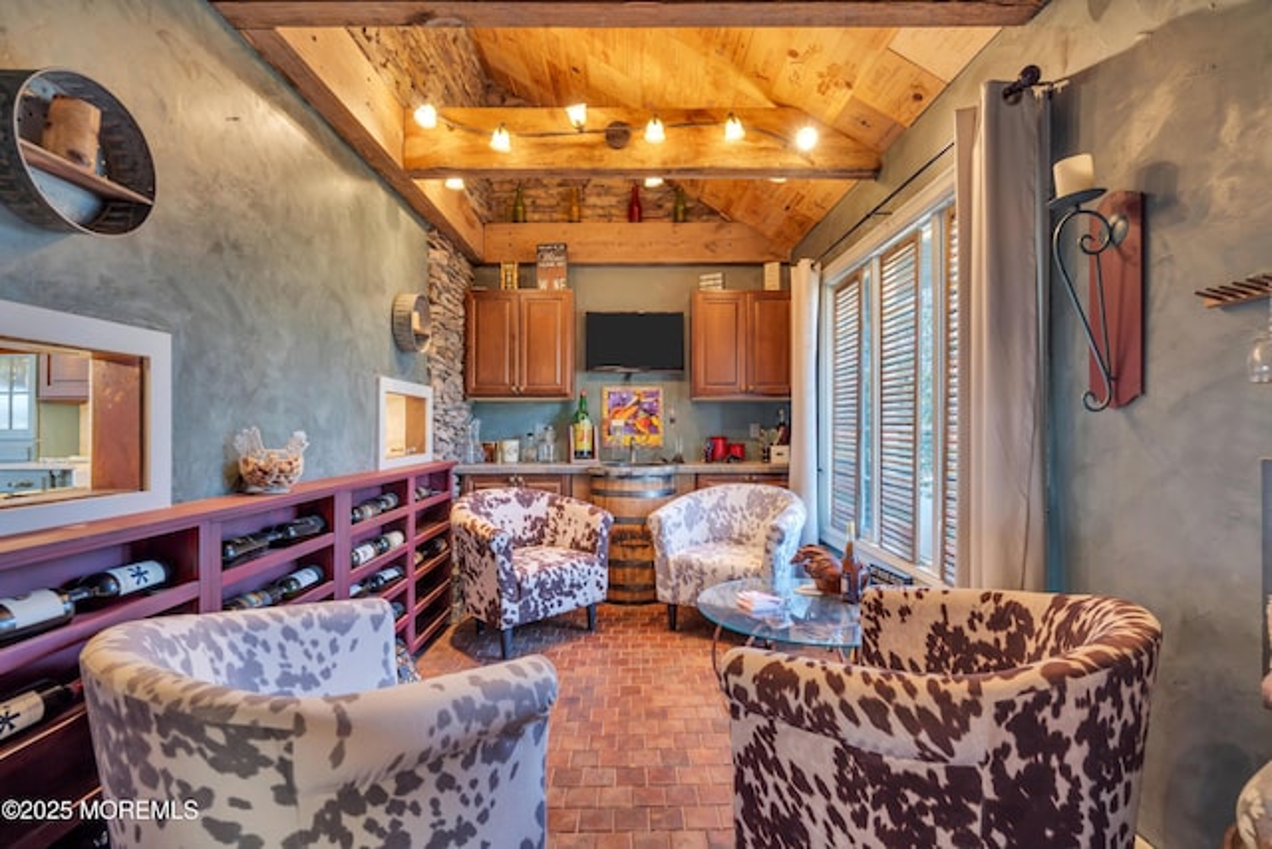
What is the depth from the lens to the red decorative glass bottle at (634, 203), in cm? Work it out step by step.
Opposite edges: (635, 184), (635, 222)
True size across the line of sight ≈ 32.8 cm
Size in pixels = 222 − 184 = 38 px
Focal length ≈ 560 px
Distance from the camera = focal length × true size ÷ size in pixels = 560 × 32.8 ÷ 38 = 483.4 cm
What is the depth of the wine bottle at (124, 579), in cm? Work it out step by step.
Opposite edges: (68, 596), (170, 569)
True size across the line of sight ≈ 26.5 cm
Size in pixels = √((170 − 68)² + (596 − 569)²) = 106 px
Distance from the camera = focal length × true size ÷ size in pixels = 560 × 26.5 ÷ 106 = 140.0 cm
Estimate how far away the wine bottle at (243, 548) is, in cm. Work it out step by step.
Opposite edges: (221, 554), (272, 539)
True size across the line of sight ≈ 17.5 cm
Size in pixels = √((272 − 221)² + (554 − 539)²) = 53 px
Distance from the camera = focal length × true size ÷ size in pixels = 560 × 17.5 ÷ 53 = 184.9 cm
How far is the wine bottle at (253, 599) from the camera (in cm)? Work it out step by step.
Opposite edges: (222, 608), (277, 597)
True size across the line of sight ≈ 18.7 cm
Size in pixels = √((277 − 222)² + (608 − 597)²) = 56 px
Distance from the camera = focal length × true size ÷ size in pixels = 560 × 18.7 ÷ 56 = 187.0 cm
